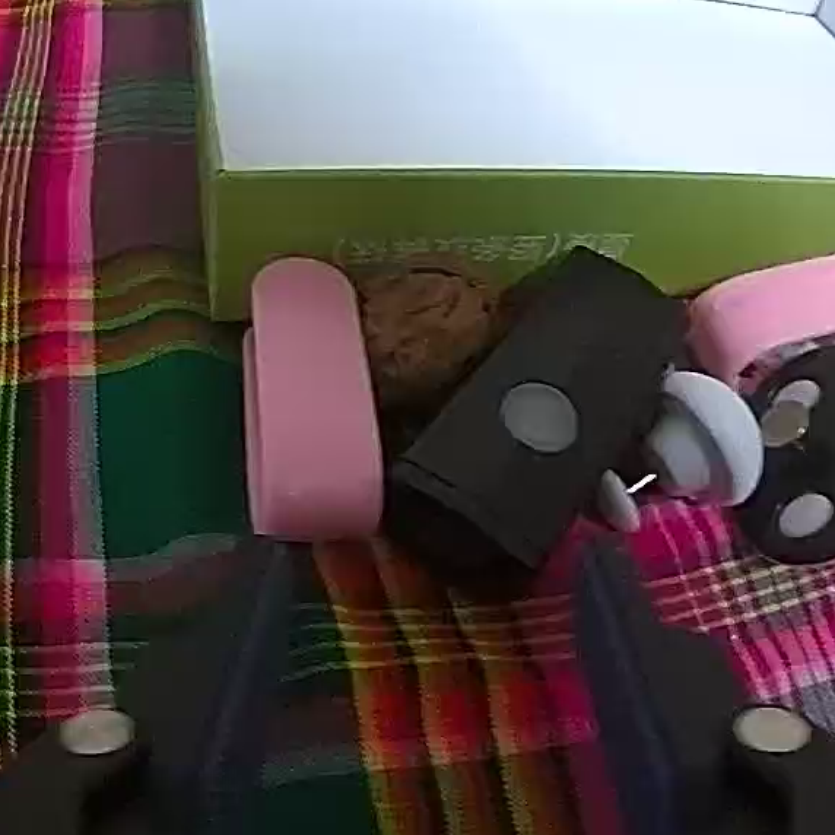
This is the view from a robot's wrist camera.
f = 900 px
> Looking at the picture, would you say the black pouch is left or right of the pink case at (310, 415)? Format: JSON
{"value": "right"}
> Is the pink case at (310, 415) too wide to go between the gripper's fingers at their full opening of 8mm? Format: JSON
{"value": true}
